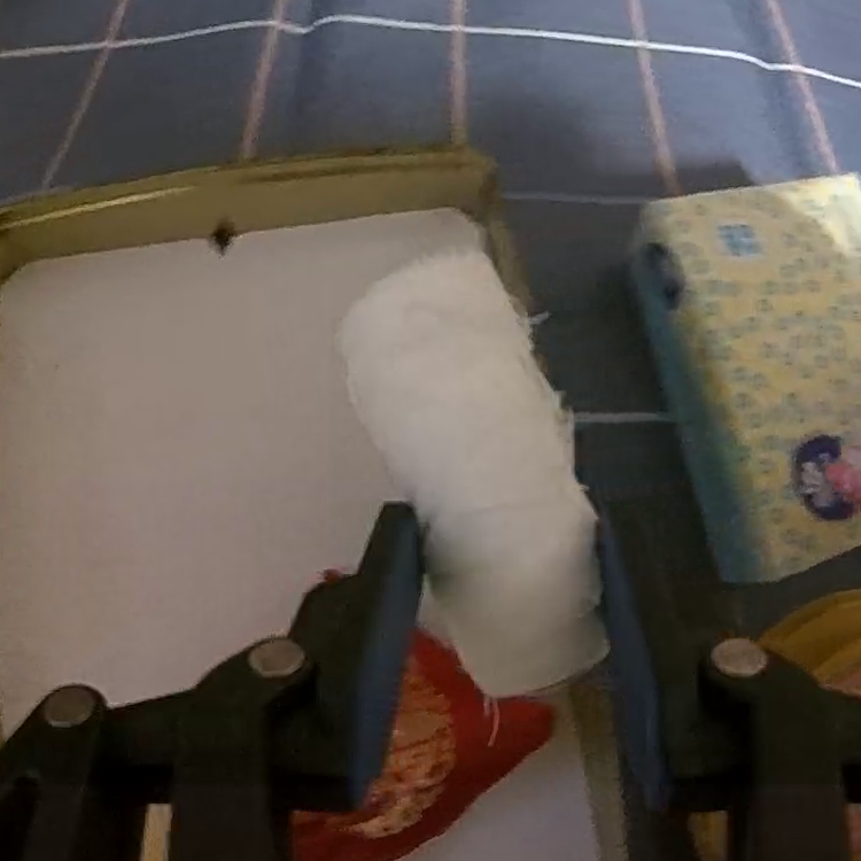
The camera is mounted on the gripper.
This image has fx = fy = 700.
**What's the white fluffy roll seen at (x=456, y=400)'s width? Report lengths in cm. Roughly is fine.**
It's about 3cm across.

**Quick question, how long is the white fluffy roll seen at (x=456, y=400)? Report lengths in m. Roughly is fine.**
Probably 0.08m.

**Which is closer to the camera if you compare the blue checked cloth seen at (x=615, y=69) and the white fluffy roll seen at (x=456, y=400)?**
Should be the white fluffy roll.

